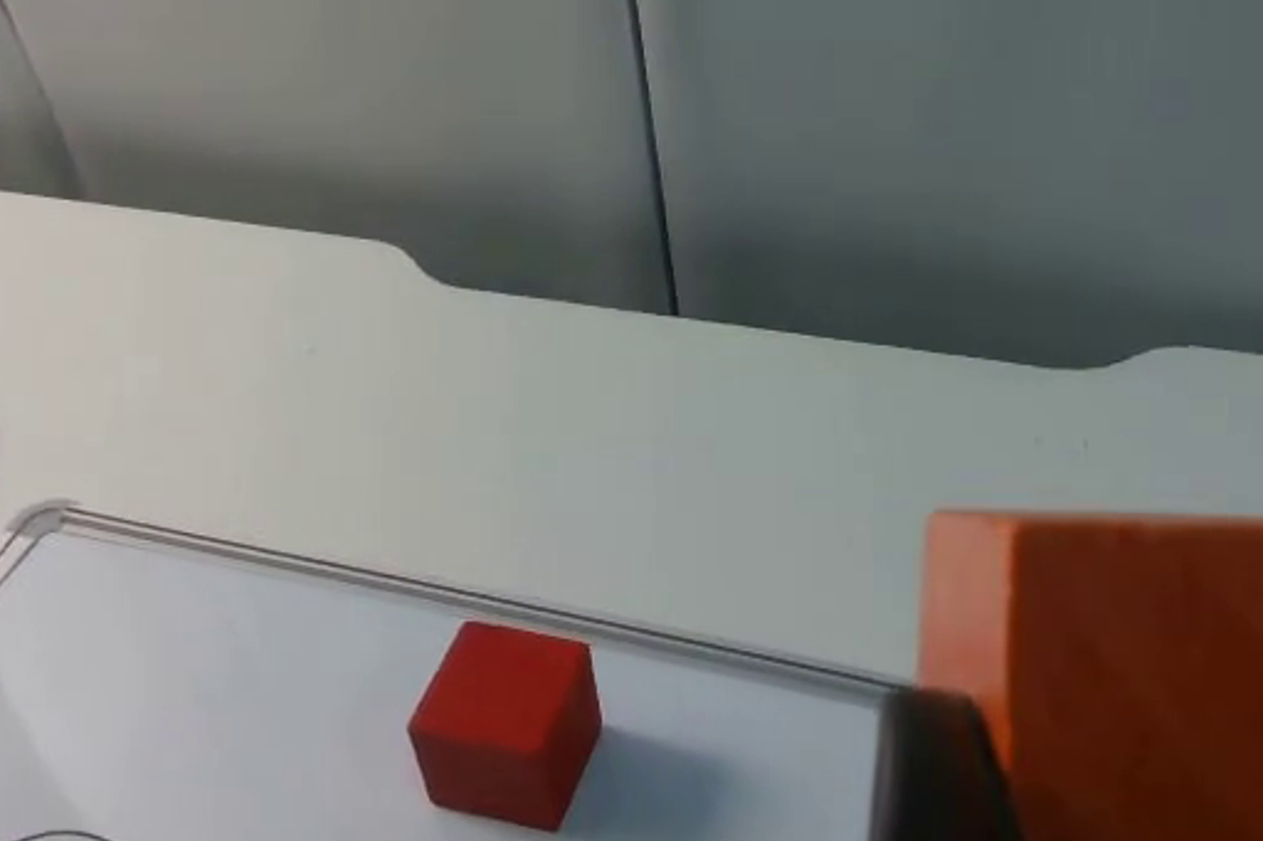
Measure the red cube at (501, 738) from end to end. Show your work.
Real size ≈ 6.7 cm
Endpoints: (485, 814), (526, 631)
Apparent size = √((526 - 485)² + (814 - 631)²) = 188 px
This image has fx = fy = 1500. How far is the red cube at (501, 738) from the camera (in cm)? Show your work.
Distance from the camera = focal length × real size / apparent size = 1500 × 6.7 / 188 = 53.5 cm
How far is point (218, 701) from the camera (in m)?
0.60
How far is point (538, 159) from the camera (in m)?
0.82
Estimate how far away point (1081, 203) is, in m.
0.73
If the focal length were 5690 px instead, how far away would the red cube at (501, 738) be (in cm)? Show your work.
Distance from the camera = focal length × real size / apparent size = 5690 × 6.7 / 188 = 202.8 cm
